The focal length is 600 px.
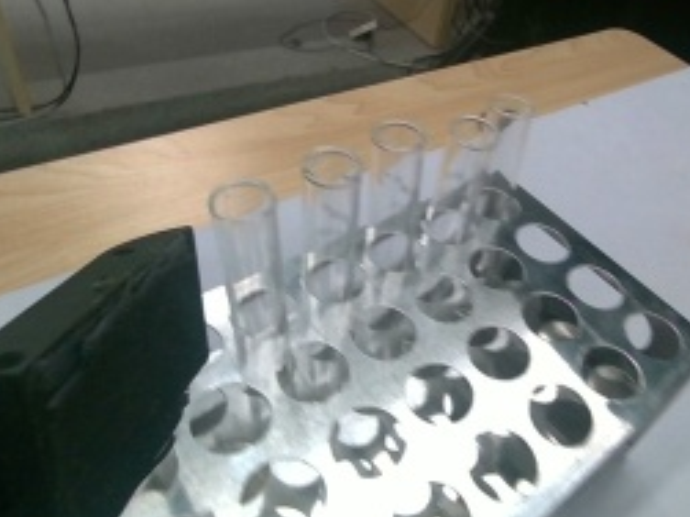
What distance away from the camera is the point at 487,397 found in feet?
0.516

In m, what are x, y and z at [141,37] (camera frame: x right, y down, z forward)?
(-0.568, -0.628, 1.755)

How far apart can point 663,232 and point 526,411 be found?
22.4 centimetres

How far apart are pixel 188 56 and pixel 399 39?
0.648 meters

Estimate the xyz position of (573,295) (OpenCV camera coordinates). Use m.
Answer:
(0.074, 0.012, 0.185)

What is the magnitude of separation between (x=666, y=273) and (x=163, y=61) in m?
1.616

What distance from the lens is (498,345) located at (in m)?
0.169

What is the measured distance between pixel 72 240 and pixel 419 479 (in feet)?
0.764

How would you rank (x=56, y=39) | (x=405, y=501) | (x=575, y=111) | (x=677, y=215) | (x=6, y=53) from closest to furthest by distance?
(x=405, y=501), (x=677, y=215), (x=575, y=111), (x=6, y=53), (x=56, y=39)

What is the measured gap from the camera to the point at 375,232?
0.640 ft

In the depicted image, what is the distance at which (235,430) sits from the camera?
147mm

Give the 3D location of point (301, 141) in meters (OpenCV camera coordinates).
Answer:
(-0.026, -0.074, 0.382)

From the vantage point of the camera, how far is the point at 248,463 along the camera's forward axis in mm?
142

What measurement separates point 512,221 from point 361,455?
0.335 ft

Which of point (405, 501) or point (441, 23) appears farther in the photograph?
point (441, 23)

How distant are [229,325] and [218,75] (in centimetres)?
159.8

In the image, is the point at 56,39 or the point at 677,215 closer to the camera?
the point at 677,215

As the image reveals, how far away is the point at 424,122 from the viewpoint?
0.411 metres

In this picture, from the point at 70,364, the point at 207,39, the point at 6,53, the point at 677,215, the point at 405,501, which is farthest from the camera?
the point at 207,39

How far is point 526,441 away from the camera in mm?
150

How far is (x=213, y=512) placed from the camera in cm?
13.4

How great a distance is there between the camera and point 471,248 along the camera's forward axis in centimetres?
19.5

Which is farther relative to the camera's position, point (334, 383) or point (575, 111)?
point (575, 111)
